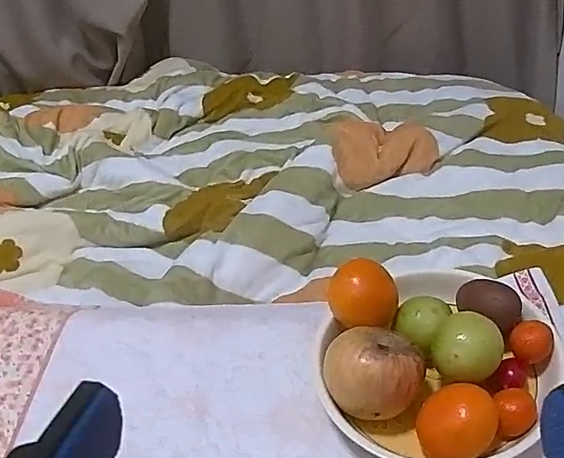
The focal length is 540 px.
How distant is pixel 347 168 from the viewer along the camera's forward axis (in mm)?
953

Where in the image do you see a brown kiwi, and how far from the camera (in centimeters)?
[489,298], 40.5 centimeters

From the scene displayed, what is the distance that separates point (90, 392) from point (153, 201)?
34.49 inches

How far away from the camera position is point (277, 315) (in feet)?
1.61

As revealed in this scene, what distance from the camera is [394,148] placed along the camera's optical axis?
39.11 inches

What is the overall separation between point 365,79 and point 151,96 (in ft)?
1.77

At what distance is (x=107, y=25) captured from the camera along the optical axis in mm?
1295

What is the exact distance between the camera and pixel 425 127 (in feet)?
3.36

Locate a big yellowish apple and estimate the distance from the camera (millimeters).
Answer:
[376,371], 344 millimeters

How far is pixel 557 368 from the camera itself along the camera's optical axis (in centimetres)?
36.5

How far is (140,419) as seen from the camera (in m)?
0.41

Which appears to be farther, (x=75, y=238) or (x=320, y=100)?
(x=320, y=100)

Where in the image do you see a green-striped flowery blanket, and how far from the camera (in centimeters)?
[237,189], 95.5 centimeters

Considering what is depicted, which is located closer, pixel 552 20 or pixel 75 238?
pixel 75 238

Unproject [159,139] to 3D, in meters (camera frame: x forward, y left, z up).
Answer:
(1.176, 0.276, 0.199)

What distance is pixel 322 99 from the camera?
3.935 feet

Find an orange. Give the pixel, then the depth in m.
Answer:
(363, 291), 0.400 m

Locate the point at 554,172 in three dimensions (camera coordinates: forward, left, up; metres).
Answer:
(0.899, -0.500, 0.107)

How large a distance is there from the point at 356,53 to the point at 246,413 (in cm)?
124.5

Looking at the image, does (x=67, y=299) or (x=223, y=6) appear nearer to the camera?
(x=67, y=299)

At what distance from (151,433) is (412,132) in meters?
0.80
